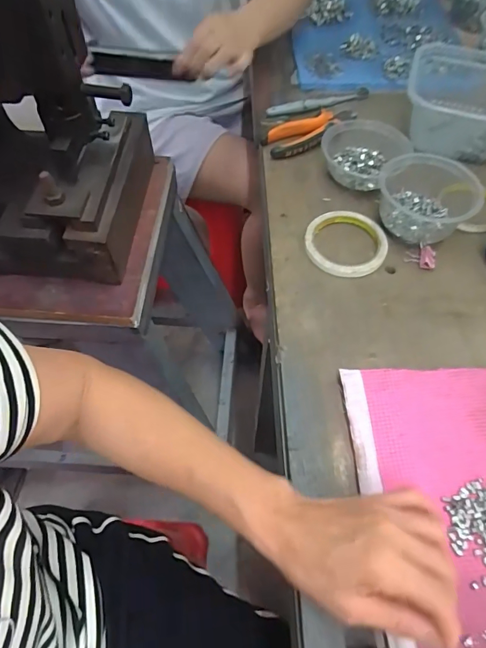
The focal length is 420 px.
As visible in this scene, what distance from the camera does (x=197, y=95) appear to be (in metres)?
0.812

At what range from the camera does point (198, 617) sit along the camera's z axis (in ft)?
1.655

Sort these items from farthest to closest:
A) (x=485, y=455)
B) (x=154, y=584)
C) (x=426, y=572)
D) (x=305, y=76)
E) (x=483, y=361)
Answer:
(x=305, y=76)
(x=154, y=584)
(x=483, y=361)
(x=485, y=455)
(x=426, y=572)

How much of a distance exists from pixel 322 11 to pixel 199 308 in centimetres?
63.7

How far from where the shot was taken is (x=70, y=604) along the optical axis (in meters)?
0.373

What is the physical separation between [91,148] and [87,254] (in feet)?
0.407

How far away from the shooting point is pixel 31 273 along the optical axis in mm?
515

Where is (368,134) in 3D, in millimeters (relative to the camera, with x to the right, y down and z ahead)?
(173, -260, 580)

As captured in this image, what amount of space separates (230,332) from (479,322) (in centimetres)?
66.9

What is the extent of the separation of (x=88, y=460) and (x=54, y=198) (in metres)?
0.635

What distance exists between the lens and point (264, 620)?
0.515 metres

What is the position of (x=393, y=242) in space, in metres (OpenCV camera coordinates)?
(0.182, -0.099, 0.509)

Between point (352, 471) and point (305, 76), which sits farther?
point (305, 76)

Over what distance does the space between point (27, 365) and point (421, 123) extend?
0.609 m

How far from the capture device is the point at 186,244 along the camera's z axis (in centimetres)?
78.1

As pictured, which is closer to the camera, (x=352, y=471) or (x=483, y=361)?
(x=352, y=471)

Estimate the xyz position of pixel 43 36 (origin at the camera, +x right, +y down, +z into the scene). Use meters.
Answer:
(-0.171, -0.247, 0.363)

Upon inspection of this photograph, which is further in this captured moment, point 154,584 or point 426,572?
point 154,584

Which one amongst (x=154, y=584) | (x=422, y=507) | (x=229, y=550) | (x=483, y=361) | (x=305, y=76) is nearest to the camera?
(x=422, y=507)

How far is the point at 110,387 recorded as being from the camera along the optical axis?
0.354 meters

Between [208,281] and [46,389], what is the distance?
600 millimetres

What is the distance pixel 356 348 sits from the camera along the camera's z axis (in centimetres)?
43.6

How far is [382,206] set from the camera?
522 mm
